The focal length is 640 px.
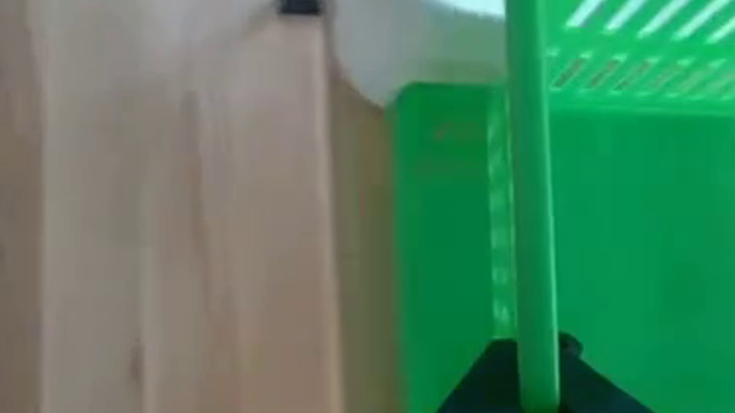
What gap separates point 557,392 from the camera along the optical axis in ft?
0.260

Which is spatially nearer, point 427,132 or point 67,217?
point 427,132

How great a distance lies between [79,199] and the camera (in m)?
0.345

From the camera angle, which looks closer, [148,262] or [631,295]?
[631,295]

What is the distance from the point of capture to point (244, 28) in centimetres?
38.9

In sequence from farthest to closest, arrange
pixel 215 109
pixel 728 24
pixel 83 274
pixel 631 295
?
pixel 215 109
pixel 83 274
pixel 631 295
pixel 728 24

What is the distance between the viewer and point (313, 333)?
35.3 cm

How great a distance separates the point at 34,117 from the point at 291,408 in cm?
19.6

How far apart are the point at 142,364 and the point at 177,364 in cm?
1.6

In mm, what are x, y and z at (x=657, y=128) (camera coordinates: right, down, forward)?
(85, -23, 178)

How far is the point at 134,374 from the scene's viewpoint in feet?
1.077

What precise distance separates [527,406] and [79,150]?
32.1 cm

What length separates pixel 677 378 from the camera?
0.170m

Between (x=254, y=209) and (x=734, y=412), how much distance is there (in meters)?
0.262

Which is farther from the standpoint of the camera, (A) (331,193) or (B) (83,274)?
(A) (331,193)

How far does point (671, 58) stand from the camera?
148mm

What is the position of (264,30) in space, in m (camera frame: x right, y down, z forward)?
(-0.057, -0.101, 0.392)

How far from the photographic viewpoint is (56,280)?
1.090 ft

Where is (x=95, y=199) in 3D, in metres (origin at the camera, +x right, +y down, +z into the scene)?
(-0.135, -0.002, 0.346)

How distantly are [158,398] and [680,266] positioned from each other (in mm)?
260

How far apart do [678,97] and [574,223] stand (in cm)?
4.5

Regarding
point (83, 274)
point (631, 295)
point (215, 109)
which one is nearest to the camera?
point (631, 295)

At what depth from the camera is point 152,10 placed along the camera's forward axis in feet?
1.243
